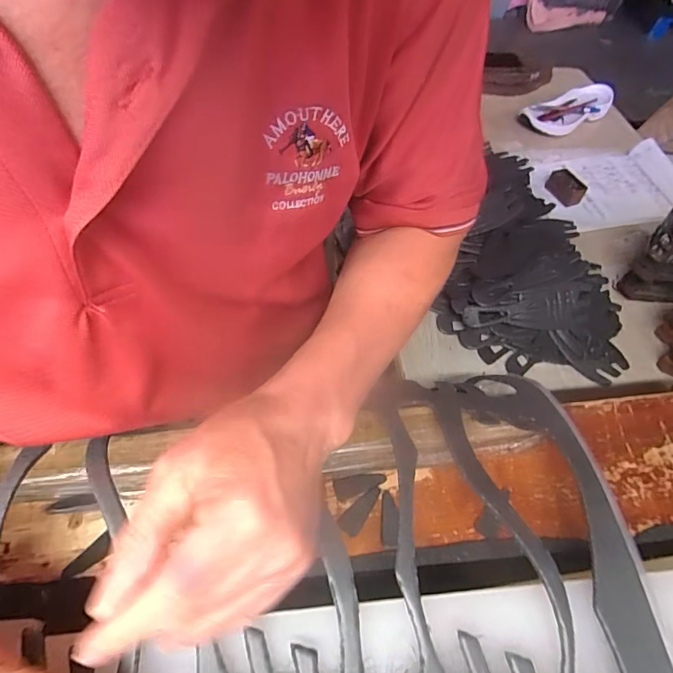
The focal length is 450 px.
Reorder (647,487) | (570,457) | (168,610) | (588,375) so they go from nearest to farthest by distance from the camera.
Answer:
(168,610) < (570,457) < (647,487) < (588,375)

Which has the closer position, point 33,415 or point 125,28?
point 125,28

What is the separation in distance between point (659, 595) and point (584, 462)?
0.263ft

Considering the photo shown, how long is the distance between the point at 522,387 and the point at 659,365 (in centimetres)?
42.6

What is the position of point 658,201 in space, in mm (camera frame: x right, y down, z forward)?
(617, -258, 870)

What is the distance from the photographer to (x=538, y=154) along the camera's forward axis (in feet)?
3.131

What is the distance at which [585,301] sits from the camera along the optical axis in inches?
25.20

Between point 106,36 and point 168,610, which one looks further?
point 168,610

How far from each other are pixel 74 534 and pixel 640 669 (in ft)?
1.143

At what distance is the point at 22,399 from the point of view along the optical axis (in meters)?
0.241

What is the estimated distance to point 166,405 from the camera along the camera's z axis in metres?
0.267

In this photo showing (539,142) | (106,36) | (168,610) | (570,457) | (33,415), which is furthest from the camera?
(539,142)

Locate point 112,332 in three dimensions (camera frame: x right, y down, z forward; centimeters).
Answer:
(-10.9, -0.2, 22.1)

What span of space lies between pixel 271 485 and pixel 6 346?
0.455ft

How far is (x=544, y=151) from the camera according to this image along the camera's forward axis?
95.4 centimetres

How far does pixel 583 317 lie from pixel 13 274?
2.164 feet

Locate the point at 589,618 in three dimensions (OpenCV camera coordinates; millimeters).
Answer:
(139, 155, 249)

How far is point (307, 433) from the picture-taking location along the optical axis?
239mm

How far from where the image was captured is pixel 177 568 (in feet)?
0.587

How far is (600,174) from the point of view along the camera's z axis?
915 mm

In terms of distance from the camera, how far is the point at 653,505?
34.2 centimetres

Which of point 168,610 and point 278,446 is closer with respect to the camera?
point 168,610
